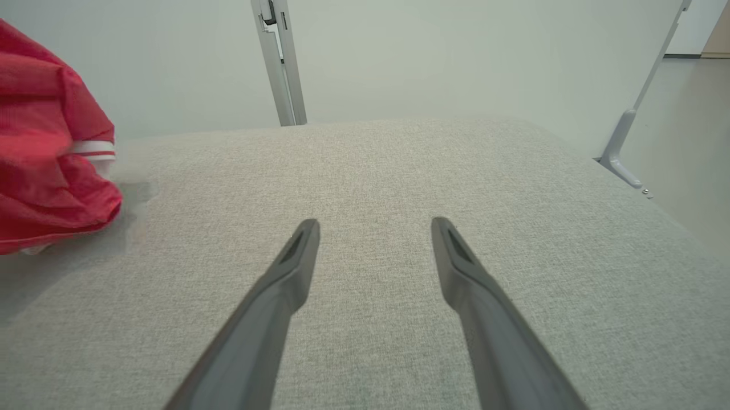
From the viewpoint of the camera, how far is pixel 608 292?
0.637 feet

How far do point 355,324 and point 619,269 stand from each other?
20.5cm

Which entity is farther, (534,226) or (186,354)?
(534,226)

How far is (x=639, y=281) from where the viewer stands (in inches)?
7.91

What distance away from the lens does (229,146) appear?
0.379m

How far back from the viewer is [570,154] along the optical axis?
361 mm

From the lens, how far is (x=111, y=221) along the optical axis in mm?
257

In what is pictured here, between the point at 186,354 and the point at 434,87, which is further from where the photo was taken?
the point at 434,87

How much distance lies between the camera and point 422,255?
21.9 cm

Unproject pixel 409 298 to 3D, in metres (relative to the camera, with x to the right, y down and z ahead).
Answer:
(0.031, 0.065, 0.192)

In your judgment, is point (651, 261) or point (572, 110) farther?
point (572, 110)

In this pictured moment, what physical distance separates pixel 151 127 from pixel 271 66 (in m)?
0.374

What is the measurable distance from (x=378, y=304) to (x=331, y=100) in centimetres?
67.1

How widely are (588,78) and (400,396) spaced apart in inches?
38.18

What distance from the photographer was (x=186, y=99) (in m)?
0.715

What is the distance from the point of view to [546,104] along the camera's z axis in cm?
80.2

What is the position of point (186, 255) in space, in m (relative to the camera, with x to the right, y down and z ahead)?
(-0.141, 0.042, 0.222)

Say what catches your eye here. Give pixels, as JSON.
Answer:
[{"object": "garment", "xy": [45, 154]}]
